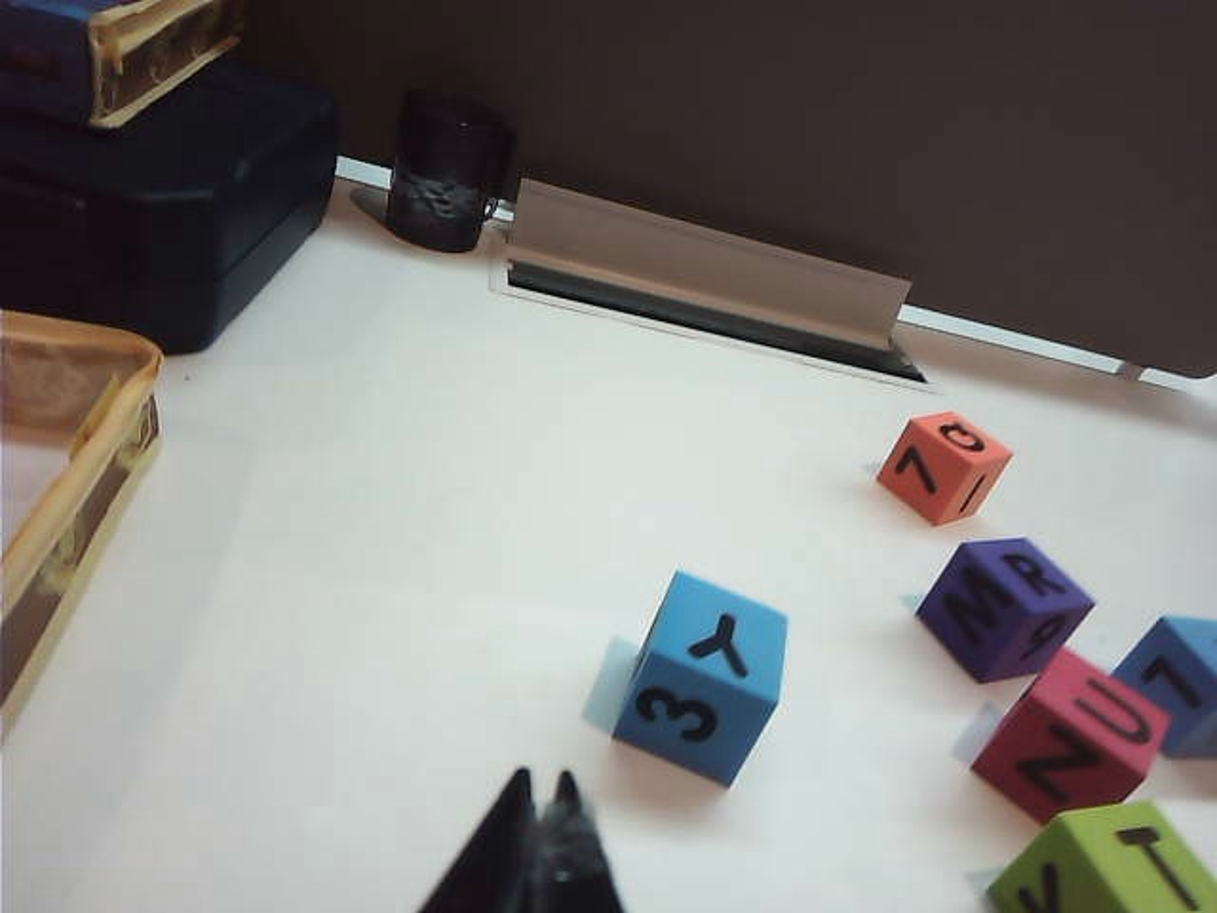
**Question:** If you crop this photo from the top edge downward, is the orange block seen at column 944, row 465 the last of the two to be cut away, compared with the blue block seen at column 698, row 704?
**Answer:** no

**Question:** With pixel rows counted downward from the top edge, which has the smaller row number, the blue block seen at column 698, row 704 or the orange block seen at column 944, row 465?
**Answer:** the orange block

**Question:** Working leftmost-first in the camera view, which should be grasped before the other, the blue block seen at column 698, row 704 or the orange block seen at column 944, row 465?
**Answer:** the blue block

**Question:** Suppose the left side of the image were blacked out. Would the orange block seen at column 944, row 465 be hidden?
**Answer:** no

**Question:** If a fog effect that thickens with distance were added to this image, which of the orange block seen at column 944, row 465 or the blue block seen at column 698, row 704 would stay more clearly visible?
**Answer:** the blue block

